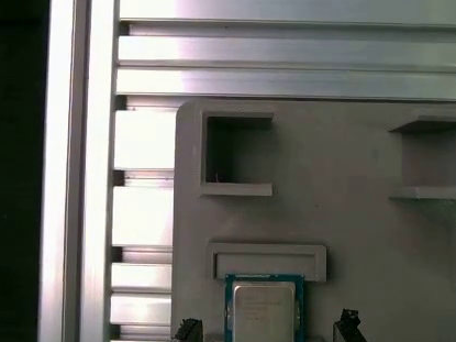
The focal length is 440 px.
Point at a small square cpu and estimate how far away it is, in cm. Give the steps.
Position in the image: (264, 307)
Opposite edges: (225, 312), (302, 312)
Size in the image = 302 - 225 = 77 px
Real size ~ 3.7 cm
Distance = focal length * real size / size in the image = 440 * 3.7 / 77 = 21.1 cm
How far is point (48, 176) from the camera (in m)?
0.229
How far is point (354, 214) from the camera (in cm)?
22.1
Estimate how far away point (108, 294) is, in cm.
22.9
